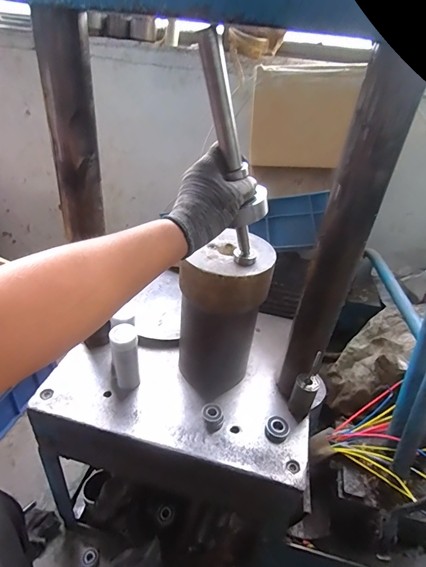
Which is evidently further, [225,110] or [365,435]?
[365,435]

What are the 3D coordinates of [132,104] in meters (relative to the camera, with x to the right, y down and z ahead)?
(-0.232, -0.514, 1.025)

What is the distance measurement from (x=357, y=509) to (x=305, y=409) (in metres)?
0.204

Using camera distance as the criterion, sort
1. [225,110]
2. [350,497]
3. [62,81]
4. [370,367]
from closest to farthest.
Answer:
[225,110] → [62,81] → [350,497] → [370,367]

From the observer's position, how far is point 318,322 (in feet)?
1.829

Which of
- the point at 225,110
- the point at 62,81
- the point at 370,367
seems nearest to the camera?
the point at 225,110

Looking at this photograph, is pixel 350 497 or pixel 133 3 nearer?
pixel 133 3

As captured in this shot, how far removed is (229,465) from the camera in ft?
1.769

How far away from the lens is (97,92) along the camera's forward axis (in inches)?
40.24

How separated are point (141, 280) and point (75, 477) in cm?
75.6

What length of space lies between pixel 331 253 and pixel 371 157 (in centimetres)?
13.3

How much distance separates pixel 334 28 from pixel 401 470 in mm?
607

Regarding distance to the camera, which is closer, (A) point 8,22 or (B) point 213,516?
(B) point 213,516

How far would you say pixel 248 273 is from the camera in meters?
0.512

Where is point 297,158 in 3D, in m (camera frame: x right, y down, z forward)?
(0.192, -0.285, 0.816)

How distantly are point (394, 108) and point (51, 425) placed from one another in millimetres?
665

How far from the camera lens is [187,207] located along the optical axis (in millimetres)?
421

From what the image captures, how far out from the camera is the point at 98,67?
98.1 centimetres

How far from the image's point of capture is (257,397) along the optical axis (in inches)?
25.35

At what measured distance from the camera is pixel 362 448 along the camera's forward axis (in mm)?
641

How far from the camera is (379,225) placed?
1065 millimetres

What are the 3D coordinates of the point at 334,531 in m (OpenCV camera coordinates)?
(0.216, 0.441, 0.635)

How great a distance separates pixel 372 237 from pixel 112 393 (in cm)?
87.6
